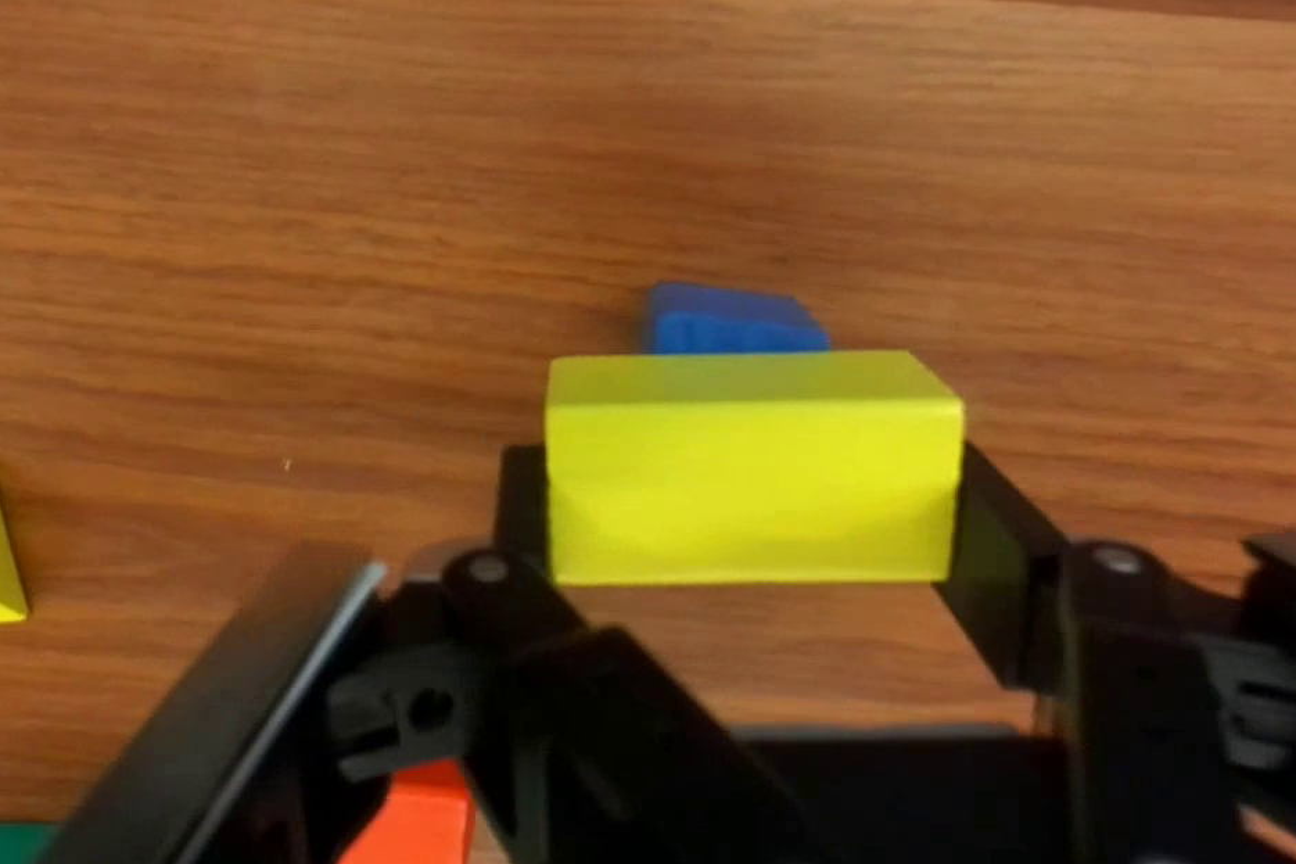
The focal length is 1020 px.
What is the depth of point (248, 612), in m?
0.11
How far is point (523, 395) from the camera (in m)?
0.21
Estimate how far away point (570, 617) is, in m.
0.11
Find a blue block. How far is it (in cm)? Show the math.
Location: (733, 321)
Edges: (646, 318), (814, 318)
Apparent size = 814 - 646 = 168 px
Actual size: about 3.1 cm
Distance from the camera = focal length * actual size / apparent size = 1020 * 3.1 / 168 = 18.8 cm
